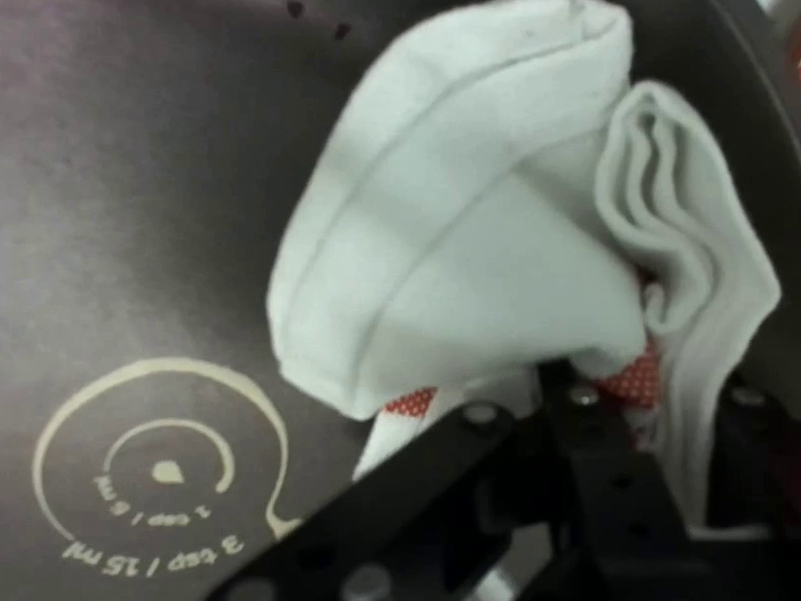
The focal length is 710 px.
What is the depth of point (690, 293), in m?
0.137
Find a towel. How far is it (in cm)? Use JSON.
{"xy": [519, 233], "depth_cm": 13.8}
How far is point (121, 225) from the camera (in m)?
0.149
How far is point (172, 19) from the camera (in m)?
0.138
